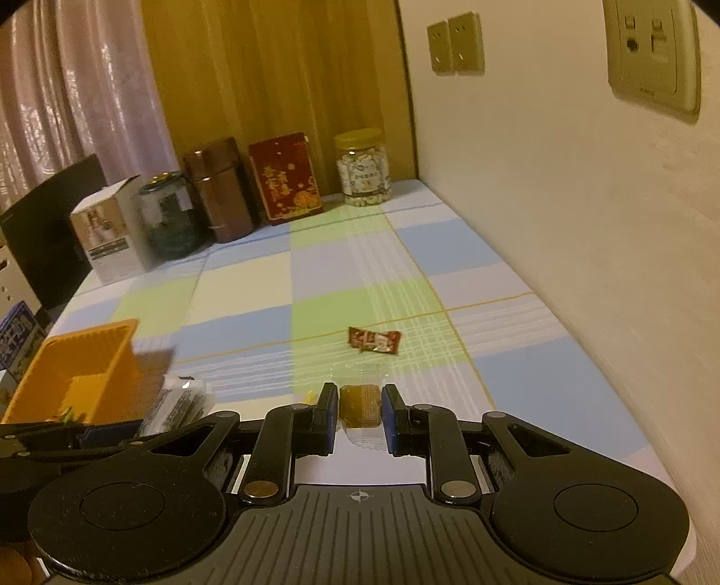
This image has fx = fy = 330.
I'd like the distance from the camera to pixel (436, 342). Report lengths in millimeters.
about 341 mm
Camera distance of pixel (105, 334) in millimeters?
about 353 mm
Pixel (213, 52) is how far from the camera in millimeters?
about 466 mm
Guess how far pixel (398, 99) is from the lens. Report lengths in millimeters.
about 599 mm
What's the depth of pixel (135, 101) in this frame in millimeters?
about 1055 mm
